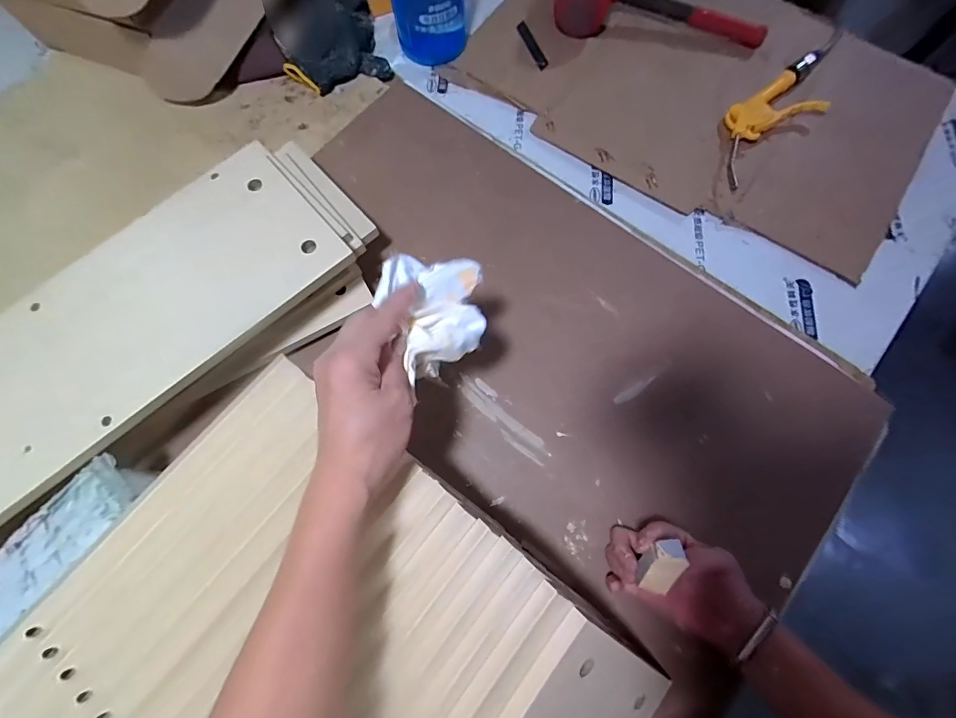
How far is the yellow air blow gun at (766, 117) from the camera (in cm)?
58.6
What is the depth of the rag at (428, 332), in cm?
32.5
